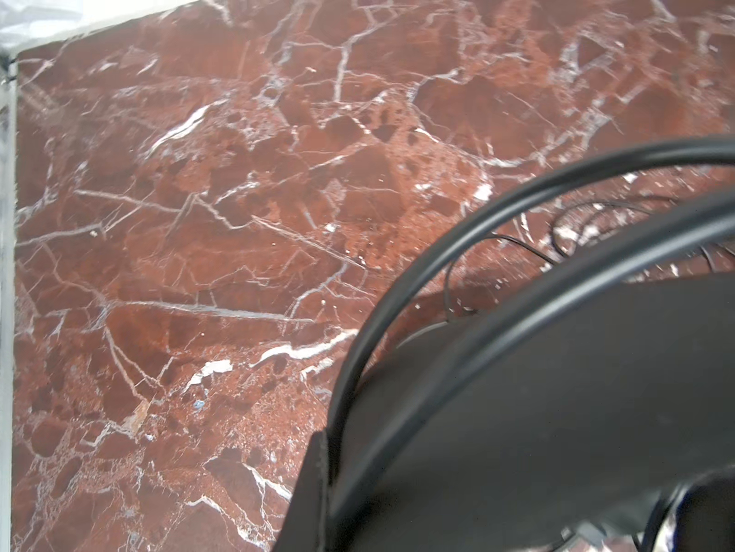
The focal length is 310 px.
how far is the spot at pixel [341, 315] from the spot at pixel [331, 143] in real life
Use centimetres. Tell me briefly. Estimated: 19.2 centimetres.
the spot at pixel [308, 491] vs the spot at pixel [172, 225], which is further away
Tell me briefly. It would be the spot at pixel [172, 225].
Report the depth value at the spot at pixel [28, 342]. Use centimetres. Tell me briefly. Somewhere near 30.7 centimetres.
The spot at pixel [172, 225] is how far from the spot at pixel [227, 169], in centimetres? Tell me briefly. About 9.0 centimetres.
Report the depth value at the spot at pixel [341, 315]. Use centimetres. Tell me briefly. The depth is 32.4 centimetres.
What is the depth value of the spot at pixel [375, 33], in centimetres? Tell me briefly. Close to 40.3 centimetres.
Say how far the spot at pixel [375, 33] is from the spot at pixel [28, 342]. Use centimetres. Tell me briefly. 53.7 centimetres or so.
